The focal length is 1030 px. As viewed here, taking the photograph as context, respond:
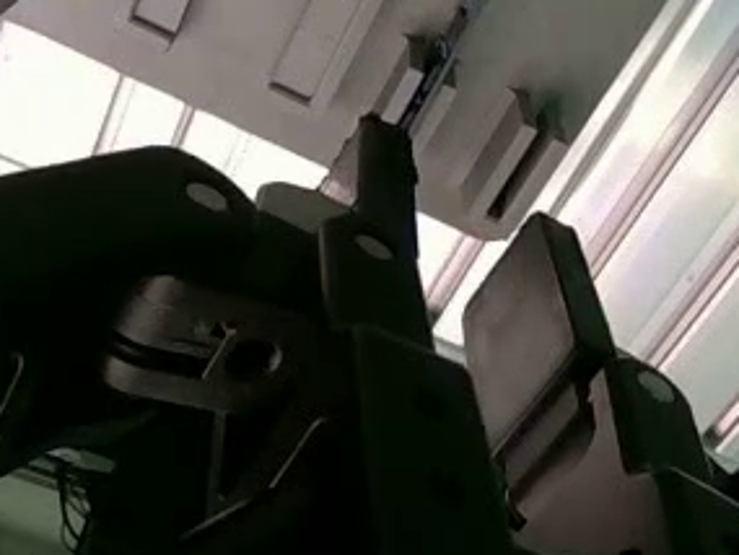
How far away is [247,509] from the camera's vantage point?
85mm

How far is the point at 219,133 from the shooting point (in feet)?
1.06

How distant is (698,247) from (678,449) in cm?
23.1

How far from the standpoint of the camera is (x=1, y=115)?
0.33 m

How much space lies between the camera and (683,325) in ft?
1.16

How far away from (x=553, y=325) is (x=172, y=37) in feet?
0.61

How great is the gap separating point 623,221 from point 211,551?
27.4 cm

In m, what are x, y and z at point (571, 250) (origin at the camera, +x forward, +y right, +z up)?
(0.153, 0.030, 0.004)

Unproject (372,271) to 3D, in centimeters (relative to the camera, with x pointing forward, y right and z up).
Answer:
(11.8, 0.0, 0.1)

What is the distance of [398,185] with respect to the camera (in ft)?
0.46

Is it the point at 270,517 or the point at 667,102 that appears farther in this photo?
the point at 667,102

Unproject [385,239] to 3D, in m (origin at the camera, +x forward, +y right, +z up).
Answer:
(0.125, 0.002, 0.004)

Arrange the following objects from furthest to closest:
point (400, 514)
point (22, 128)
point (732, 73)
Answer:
point (22, 128), point (732, 73), point (400, 514)

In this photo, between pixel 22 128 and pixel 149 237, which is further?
pixel 22 128

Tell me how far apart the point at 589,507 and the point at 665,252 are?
9.35 inches

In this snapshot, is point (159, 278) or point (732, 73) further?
point (732, 73)

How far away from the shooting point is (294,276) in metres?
0.12

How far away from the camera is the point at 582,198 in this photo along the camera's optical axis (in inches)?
12.96

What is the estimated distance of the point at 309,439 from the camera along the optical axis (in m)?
0.10

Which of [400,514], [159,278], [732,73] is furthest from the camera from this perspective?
[732,73]

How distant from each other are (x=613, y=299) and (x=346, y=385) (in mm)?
268

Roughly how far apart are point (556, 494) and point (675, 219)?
0.23 meters

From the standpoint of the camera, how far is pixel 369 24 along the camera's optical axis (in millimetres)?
285
